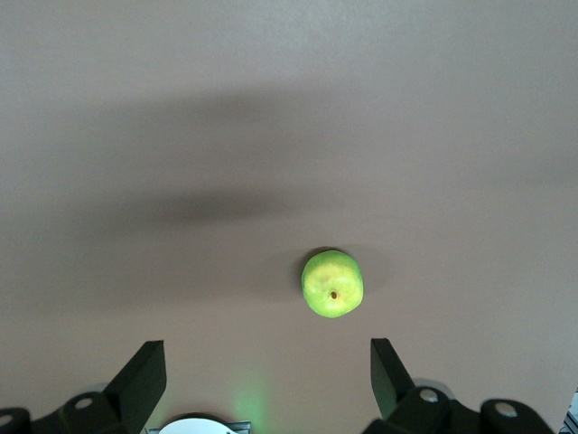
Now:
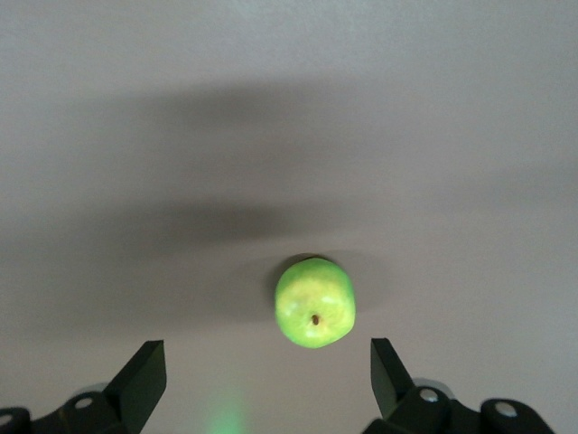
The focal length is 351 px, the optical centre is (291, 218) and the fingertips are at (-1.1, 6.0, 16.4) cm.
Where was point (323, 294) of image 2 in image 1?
[340, 275]
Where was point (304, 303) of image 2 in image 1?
[326, 282]
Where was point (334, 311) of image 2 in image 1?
[348, 288]
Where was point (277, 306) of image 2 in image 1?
[305, 285]
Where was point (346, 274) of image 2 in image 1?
[355, 261]
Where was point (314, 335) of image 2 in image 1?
[333, 307]
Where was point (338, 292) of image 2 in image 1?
[351, 273]
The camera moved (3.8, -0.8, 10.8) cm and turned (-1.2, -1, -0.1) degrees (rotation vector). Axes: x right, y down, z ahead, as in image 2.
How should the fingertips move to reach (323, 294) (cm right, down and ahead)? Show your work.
Same point in image 1: (340, 275)
Lens distortion: small
Corrected for the turn = (340, 275) rotated by (1.2, 1, 0.1) degrees = (346, 268)
Parallax in y = 268 - 294 = -26 px
Pixels from centre = 268 - 218 = 50 px
Depth = (focal length · move down - pixels from centre · move ahead) / parallax = (351 · (-0.8) - 50 · 10.8) / (-26) = (-280.8 - 540) / (-26) = -820.8 / (-26) = 31.6 cm
Right of the camera = (x - centre x) · depth / focal length = (323 - 291) · 31.6 / 351 = 2.9 cm
Down from the camera = (y - centre y) · depth / focal length = (294 - 218) · 31.6 / 351 = 6.8 cm
From the fingertips = (right, down, depth) - fingertips = (2.9, 6.8, 31.6) - (-1.1, 6.0, 16.4) = (4.0, 0.8, 15.2) cm
Would the fingertips close on that exact spot? no
